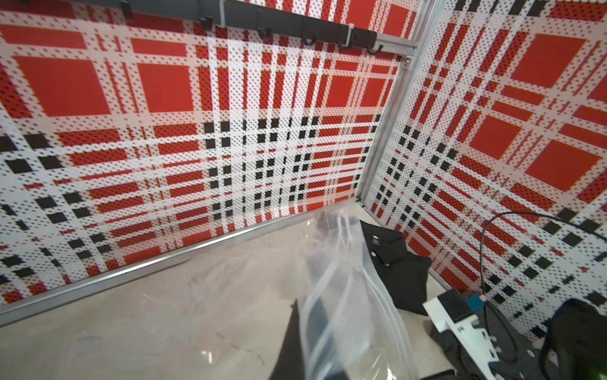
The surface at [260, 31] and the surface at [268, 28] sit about 0.7 inches from each other.
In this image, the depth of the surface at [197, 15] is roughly 11.1 inches.
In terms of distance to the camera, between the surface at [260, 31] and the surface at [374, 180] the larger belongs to the surface at [374, 180].
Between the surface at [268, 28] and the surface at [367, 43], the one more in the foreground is the surface at [268, 28].
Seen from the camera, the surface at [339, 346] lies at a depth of 12.9 inches.
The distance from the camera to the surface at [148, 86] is 12.9 inches.
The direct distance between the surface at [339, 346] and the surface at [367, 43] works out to 20.7 inches.
